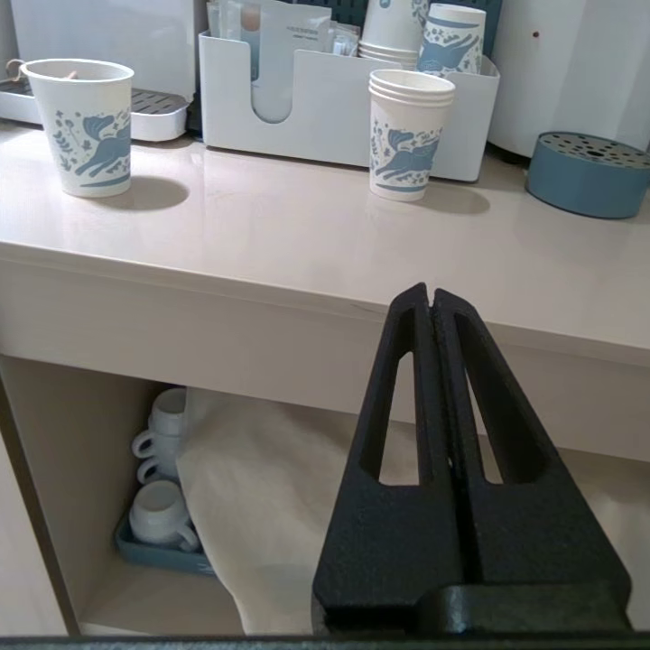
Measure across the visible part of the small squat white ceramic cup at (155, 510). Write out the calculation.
Actual span ≈ 8.1 cm
Opposite edges: (147, 485), (169, 547)
Apparent span = √((169 - 147)² + (547 - 485)²) = 66 px
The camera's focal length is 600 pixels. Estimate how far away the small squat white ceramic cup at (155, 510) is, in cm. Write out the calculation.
Depth = focal length · actual span / apparent span = 600 · 8.1 / 66 = 73.6 cm
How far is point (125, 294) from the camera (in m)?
0.406
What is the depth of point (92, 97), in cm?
41.9
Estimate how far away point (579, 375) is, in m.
0.401
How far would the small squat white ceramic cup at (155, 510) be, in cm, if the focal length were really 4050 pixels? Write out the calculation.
Depth = focal length · actual span / apparent span = 4050 · 8.1 / 66 = 497.0 cm
